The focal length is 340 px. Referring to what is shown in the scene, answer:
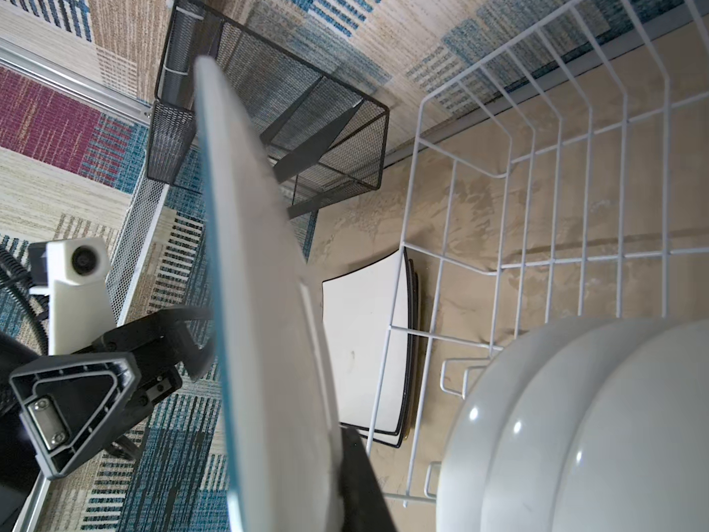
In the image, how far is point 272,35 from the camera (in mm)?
454

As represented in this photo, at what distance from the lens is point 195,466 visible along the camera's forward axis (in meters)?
0.713

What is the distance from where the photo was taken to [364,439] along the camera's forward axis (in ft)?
1.512

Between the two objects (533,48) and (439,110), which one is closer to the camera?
(533,48)

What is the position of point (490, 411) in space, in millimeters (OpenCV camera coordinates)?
(64, 65, 172)

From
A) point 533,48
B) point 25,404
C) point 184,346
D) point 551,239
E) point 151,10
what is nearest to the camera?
point 25,404

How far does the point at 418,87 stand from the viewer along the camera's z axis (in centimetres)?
49.7

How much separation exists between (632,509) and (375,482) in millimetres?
121

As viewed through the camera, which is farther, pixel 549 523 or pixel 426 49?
pixel 426 49

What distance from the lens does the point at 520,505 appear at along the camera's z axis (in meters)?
0.146

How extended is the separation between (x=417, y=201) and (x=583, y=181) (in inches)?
8.92

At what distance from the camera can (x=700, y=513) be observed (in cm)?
13.6

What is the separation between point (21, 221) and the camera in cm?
56.0

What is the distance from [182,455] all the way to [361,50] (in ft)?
2.598

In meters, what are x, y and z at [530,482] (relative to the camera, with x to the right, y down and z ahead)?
(0.070, 0.081, 0.146)

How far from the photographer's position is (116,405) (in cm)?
18.3

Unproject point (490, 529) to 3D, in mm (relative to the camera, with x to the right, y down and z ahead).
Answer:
(57, 106, 155)

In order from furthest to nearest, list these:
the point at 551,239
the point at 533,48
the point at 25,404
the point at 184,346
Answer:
the point at 533,48
the point at 551,239
the point at 184,346
the point at 25,404

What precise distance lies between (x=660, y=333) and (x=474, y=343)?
227mm

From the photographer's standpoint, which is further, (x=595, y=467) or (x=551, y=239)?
(x=551, y=239)

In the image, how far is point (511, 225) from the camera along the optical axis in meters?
0.394

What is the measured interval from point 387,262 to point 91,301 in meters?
0.353

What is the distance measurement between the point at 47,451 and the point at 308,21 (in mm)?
477
